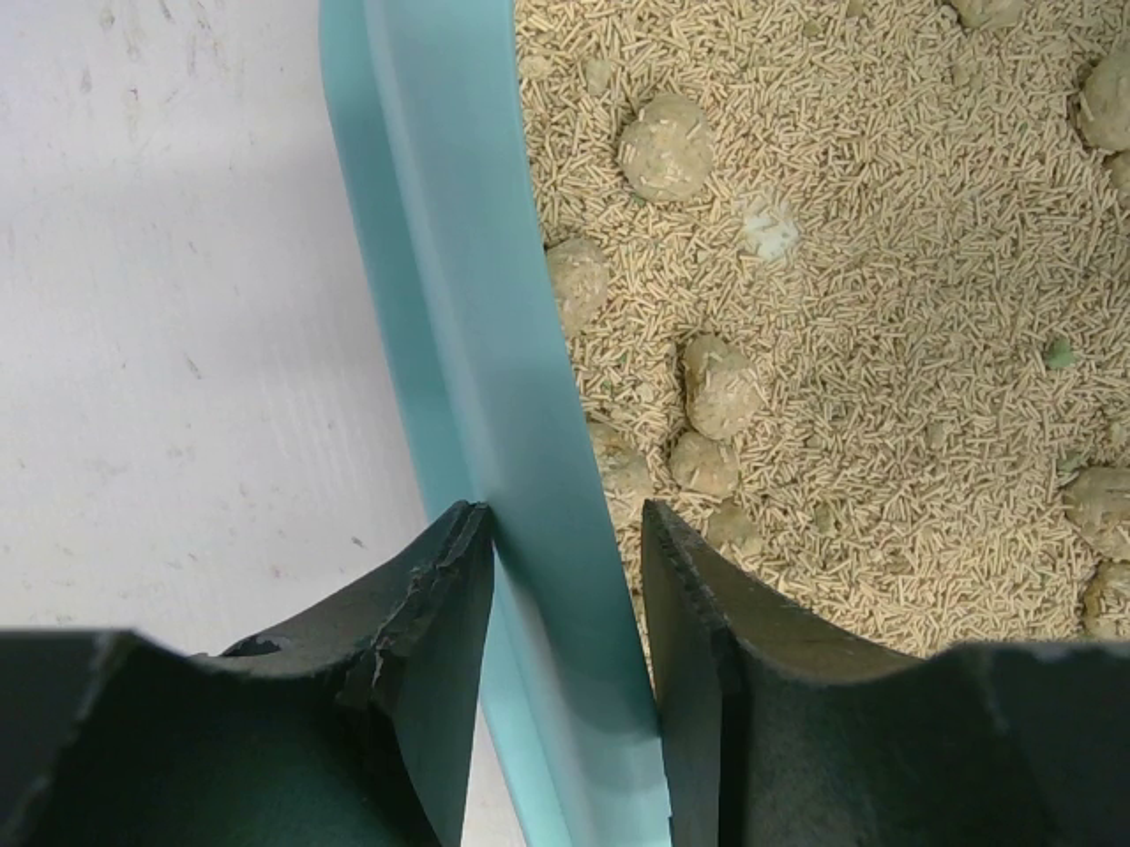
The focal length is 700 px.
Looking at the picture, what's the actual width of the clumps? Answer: roughly 1.2in
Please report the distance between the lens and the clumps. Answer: roughly 9.1in
